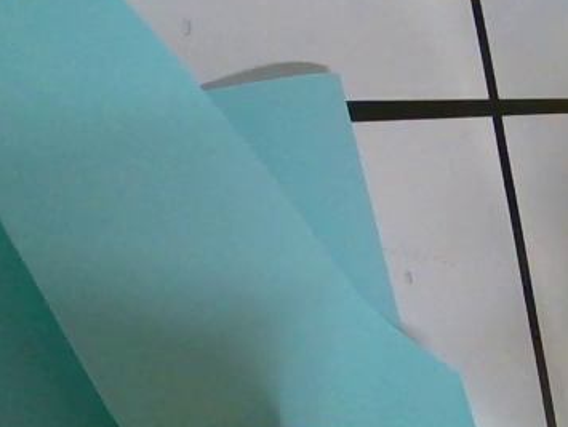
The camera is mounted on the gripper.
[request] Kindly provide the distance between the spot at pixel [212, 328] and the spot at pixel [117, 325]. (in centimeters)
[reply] 1.3 cm
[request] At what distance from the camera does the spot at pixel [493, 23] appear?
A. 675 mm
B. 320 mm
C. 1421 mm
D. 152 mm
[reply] D
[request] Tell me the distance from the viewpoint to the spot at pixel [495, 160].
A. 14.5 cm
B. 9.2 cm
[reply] A
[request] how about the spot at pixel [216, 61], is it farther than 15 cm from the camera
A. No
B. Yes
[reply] A
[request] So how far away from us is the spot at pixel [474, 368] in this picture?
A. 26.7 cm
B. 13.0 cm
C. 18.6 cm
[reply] B
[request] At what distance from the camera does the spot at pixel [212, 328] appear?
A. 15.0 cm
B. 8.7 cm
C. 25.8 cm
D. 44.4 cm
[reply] B
